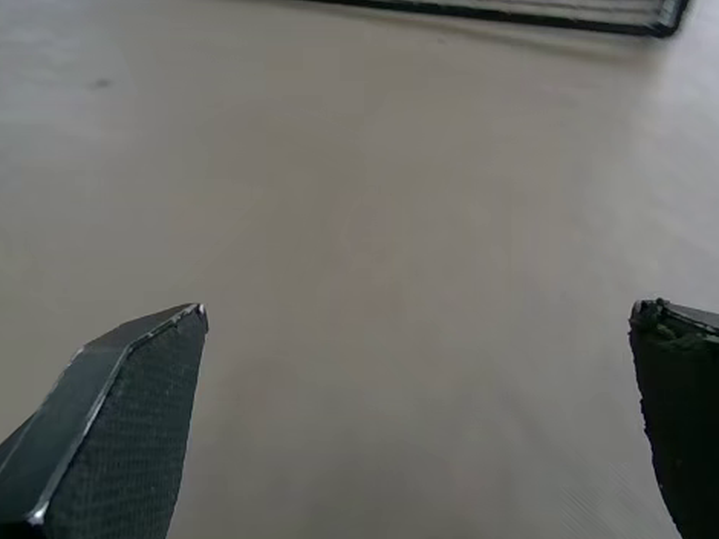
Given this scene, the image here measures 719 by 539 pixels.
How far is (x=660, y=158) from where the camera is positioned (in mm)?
166

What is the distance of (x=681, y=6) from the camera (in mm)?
226

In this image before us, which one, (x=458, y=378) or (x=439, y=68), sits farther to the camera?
(x=439, y=68)

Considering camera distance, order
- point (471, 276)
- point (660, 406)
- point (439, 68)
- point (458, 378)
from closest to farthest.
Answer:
point (660, 406) < point (458, 378) < point (471, 276) < point (439, 68)

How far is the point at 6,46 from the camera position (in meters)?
0.244

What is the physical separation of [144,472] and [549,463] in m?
0.060

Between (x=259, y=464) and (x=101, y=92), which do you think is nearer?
(x=259, y=464)

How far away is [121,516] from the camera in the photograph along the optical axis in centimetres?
6.8

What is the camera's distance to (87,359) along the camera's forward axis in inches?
2.87

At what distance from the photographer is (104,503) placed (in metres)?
0.065

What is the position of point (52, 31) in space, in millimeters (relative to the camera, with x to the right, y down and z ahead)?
(-129, -100, 251)

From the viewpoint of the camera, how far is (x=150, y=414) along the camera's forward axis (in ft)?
0.252

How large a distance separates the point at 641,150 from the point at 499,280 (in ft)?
0.219

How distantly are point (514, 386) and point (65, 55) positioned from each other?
21.5 centimetres

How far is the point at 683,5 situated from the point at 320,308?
0.195 metres

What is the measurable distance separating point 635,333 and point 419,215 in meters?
0.072

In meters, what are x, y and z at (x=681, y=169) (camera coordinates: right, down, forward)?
(0.087, -0.027, 0.163)

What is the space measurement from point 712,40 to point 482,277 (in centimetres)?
14.3

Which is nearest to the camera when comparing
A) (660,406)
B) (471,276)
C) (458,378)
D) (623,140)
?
(660,406)

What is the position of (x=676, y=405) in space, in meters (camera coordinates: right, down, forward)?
(0.044, 0.019, 0.083)

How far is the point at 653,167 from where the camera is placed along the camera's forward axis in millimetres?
164

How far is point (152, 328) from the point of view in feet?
0.272

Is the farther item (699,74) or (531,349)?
(699,74)
